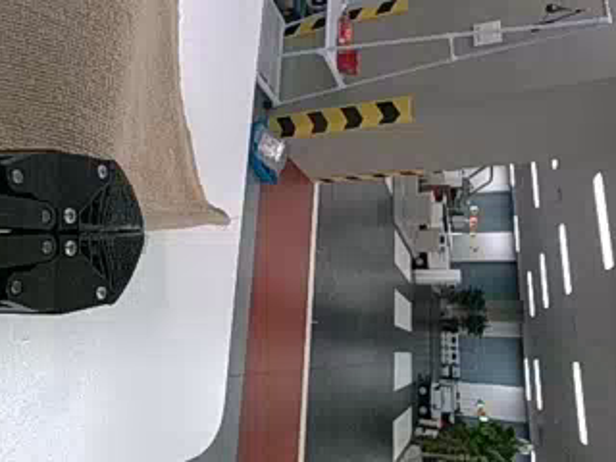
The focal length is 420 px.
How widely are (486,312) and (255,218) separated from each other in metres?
12.500

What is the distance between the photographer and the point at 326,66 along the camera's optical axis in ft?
7.573

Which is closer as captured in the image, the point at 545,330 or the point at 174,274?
the point at 174,274

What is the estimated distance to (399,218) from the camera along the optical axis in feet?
21.885

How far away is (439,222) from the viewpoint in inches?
307.45

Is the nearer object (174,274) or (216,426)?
(174,274)

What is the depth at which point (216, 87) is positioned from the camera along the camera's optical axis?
403 mm

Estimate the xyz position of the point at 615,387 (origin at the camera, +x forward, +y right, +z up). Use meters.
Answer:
(5.350, 3.768, -1.934)

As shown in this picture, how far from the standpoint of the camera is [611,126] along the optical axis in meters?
2.134

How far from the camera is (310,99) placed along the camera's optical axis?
228.0cm

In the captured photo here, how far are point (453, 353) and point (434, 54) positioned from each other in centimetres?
1256.2

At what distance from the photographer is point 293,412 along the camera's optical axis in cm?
263.1

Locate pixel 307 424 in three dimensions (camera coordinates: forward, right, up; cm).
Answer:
(285.8, -1.2, -132.3)

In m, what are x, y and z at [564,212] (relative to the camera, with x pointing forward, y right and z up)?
(7.579, 4.500, 0.323)

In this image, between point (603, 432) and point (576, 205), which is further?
point (576, 205)

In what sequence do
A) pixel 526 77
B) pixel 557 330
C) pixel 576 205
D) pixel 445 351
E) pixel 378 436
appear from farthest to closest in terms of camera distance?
pixel 445 351
pixel 557 330
pixel 576 205
pixel 378 436
pixel 526 77

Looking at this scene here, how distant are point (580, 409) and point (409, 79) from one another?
701.6 cm

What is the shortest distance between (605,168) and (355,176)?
4381 millimetres

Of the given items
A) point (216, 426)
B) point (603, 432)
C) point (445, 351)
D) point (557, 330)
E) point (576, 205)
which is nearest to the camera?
point (216, 426)

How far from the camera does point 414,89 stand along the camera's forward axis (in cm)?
209.4

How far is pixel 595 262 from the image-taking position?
19.505 ft

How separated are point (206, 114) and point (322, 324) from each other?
2986mm

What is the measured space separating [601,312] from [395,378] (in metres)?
2.852
